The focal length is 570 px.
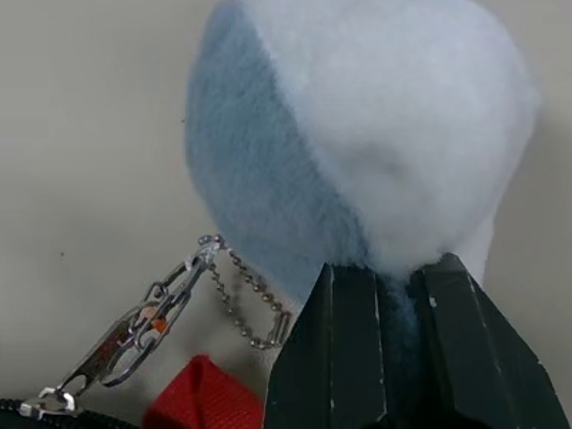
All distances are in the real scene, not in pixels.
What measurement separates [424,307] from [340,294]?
0.036ft

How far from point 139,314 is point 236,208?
0.199 feet

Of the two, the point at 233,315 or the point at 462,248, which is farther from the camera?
the point at 233,315

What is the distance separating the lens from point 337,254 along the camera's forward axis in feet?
0.268

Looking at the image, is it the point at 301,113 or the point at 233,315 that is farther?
the point at 233,315

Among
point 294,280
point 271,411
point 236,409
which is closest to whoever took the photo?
point 271,411

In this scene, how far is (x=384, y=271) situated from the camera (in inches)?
3.05

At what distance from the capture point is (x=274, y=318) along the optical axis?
14.8 centimetres

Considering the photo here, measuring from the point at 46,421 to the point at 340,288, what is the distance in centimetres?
8.8

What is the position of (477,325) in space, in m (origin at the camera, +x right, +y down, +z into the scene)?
(0.024, 0.014, 0.070)

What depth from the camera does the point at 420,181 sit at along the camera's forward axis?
78 mm

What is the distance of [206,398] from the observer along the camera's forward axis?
0.435 ft

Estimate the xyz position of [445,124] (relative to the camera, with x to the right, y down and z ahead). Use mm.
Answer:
(22, -12, 77)

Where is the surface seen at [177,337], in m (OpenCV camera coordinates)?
(-0.028, 0.032, 0.150)

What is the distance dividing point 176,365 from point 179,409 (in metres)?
0.015

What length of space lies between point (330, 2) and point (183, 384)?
0.093 m

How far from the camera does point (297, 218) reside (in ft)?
0.278

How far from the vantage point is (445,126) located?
0.077m

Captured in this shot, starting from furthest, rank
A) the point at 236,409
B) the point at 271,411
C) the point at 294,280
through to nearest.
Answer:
the point at 236,409, the point at 294,280, the point at 271,411

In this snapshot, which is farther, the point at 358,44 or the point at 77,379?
the point at 77,379

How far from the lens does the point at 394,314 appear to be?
0.075 metres

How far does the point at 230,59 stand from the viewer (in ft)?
0.288

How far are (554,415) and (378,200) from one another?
0.112 ft
